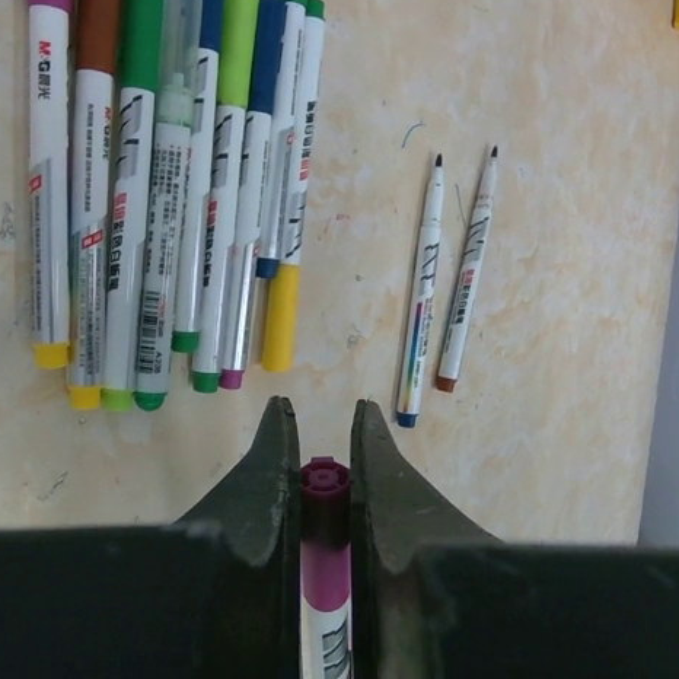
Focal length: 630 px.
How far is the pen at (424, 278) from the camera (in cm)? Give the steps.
Actual span ≈ 13.4 cm
Edge pixels: (405, 426), (440, 155)
Span in pixels = √((440 - 405)² + (426 - 155)²) = 273 px
Depth = focal length · actual span / span in pixels = 630 · 13.4 / 273 = 30.9 cm
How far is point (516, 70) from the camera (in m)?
0.356
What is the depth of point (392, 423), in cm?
31.8
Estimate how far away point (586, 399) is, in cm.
49.2
